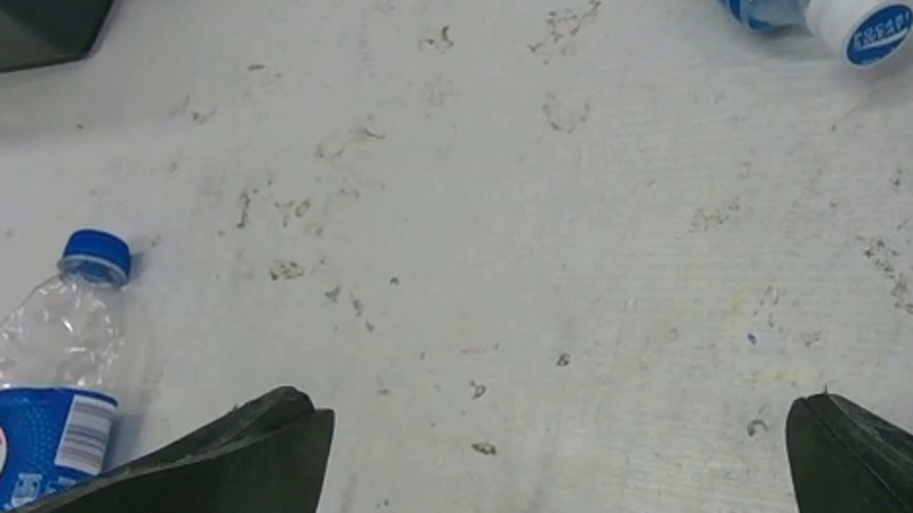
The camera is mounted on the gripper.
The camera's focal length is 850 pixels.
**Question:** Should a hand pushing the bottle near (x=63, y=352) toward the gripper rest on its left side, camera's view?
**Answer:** yes

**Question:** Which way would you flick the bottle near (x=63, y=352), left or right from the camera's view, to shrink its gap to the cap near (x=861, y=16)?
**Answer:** right

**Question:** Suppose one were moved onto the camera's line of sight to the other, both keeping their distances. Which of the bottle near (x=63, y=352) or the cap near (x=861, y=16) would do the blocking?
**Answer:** the cap

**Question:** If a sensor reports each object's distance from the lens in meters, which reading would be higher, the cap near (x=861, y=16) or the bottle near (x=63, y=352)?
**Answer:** the bottle

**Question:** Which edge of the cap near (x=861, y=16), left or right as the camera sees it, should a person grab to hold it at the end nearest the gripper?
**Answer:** left

